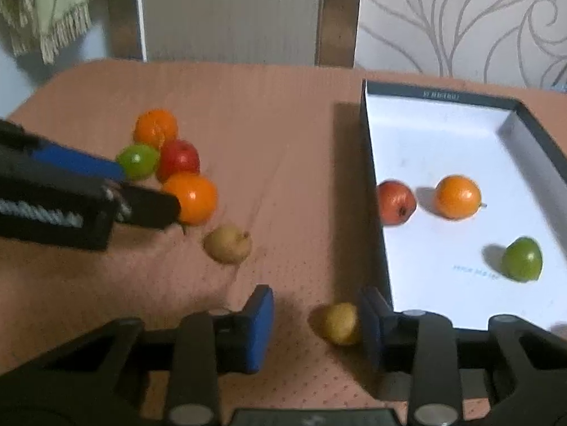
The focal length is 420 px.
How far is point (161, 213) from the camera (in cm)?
19.2
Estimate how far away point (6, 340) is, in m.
0.18
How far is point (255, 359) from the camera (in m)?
0.10
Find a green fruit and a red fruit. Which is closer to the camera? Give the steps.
Green fruit: pixel (522, 259), depth ≈ 24.5 cm
Red fruit: pixel (178, 155), depth ≈ 30.1 cm
Depths: 24.5 < 30.1
Answer: green fruit
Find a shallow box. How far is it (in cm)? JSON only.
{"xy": [425, 134], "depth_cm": 40.3}
